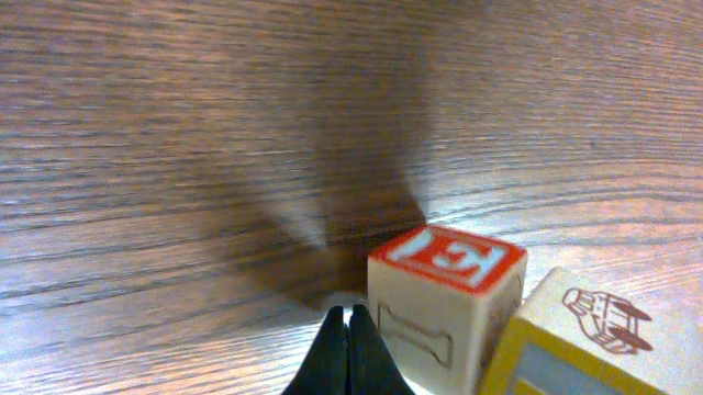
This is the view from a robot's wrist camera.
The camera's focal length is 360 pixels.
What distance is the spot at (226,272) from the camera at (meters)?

Approx. 0.088 meters.

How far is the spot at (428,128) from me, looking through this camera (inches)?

Approx. 4.0 inches.

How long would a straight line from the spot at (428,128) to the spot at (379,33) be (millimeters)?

Approx. 29 millimeters.

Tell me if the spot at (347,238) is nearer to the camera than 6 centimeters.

No.

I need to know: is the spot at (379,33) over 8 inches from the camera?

No.

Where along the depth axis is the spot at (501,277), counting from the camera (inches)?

Approx. 3.1 inches.

